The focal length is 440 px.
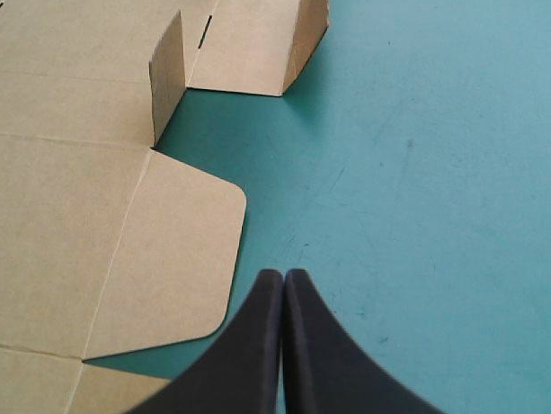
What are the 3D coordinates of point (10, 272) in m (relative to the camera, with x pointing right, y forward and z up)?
(-0.213, 0.365, -0.052)

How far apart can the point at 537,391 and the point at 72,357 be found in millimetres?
322

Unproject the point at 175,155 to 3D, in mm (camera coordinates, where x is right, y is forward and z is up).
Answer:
(-95, 421, 49)

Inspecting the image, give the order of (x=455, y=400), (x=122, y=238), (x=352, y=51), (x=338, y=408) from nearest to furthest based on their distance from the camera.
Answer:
(x=338, y=408) → (x=455, y=400) → (x=122, y=238) → (x=352, y=51)

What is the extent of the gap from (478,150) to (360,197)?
0.121 meters

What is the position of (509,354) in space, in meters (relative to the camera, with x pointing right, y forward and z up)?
(0.162, 0.316, -0.102)

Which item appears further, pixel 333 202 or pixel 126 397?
pixel 333 202

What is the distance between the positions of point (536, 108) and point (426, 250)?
0.647 ft

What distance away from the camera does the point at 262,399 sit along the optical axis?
65 millimetres

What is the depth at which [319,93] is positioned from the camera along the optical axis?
17.81 inches

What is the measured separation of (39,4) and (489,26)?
546 mm

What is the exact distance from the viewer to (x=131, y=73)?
0.481 m

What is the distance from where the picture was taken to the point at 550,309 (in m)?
0.330

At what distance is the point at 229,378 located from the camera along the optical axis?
72mm

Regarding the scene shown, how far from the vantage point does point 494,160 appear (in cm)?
39.9

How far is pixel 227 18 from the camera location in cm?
52.2

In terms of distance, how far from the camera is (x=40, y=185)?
0.407 m

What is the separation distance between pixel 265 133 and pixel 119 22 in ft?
0.836

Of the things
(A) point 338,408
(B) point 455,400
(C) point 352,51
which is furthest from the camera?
(C) point 352,51

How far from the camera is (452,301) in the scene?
0.336 metres

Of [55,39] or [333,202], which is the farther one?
[55,39]

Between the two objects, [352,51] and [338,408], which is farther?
[352,51]

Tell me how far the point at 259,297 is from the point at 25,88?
482mm
